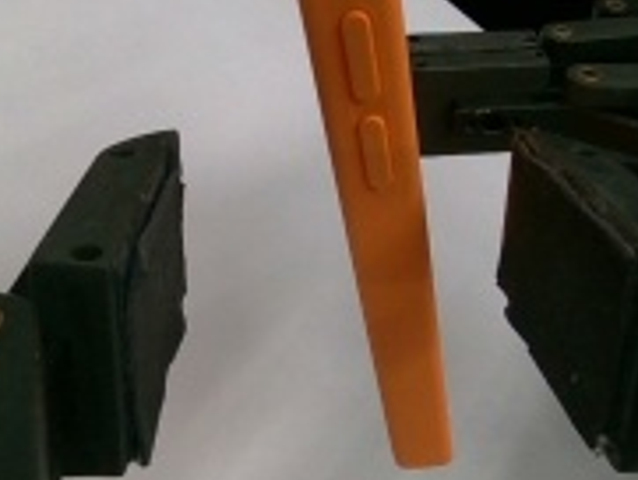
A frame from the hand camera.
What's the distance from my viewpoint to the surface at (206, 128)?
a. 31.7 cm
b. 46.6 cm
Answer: a.
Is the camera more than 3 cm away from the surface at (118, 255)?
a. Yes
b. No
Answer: a.
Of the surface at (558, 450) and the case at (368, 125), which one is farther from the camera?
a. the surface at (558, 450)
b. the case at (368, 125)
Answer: a.
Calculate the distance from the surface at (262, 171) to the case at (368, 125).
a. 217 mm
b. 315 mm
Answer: a.
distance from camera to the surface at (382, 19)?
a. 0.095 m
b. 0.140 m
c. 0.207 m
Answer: a.
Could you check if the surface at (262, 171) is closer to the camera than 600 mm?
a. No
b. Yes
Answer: b.
